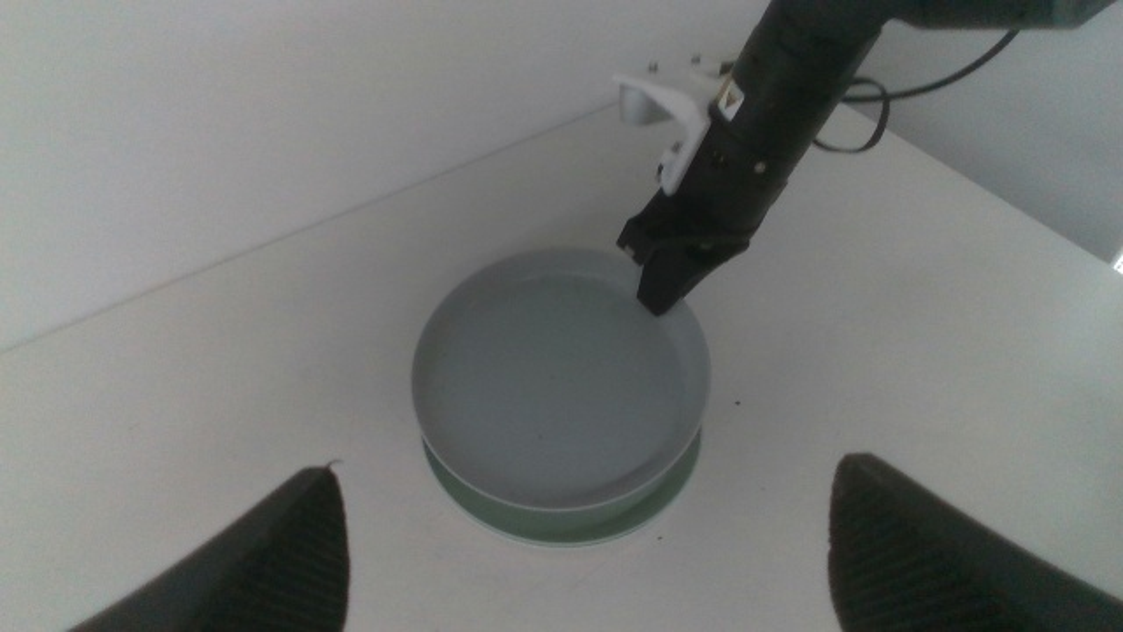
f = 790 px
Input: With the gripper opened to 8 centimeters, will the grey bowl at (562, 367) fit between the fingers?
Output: No
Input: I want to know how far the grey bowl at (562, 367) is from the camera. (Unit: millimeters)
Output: 519
